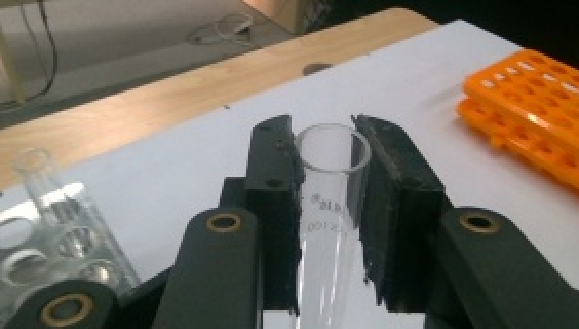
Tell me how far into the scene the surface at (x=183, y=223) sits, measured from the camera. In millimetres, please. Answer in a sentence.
I'd say 318 mm.
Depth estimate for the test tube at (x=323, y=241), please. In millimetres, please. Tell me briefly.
Roughly 96 mm from the viewpoint.
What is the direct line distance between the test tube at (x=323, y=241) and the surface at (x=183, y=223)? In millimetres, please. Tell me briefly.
roughly 238 mm
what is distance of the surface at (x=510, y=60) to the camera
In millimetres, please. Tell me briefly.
447 mm or so.
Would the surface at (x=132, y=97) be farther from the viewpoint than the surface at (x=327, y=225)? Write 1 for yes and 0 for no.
1
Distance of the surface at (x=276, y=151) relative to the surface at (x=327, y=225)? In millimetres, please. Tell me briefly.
Straight line: 19 mm.
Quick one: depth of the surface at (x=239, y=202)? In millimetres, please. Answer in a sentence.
The depth is 88 mm.
